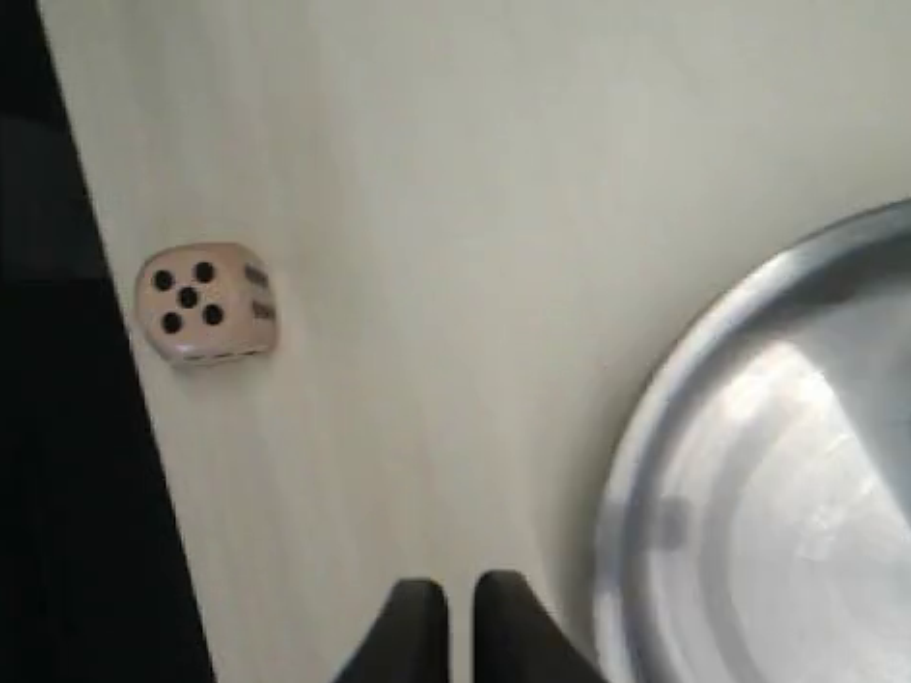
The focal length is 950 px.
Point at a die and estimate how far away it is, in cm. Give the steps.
Pixel: (205, 307)
Endpoints: (138, 312), (271, 293)
Apparent size = √((271 − 138)² + (312 − 293)²) = 134 px
Real size ≈ 3.7 cm
Depth = focal length × real size / apparent size = 950 × 3.7 / 134 = 26.2 cm
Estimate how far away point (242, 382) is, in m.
0.277
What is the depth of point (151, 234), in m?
0.281
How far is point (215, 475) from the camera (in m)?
0.278
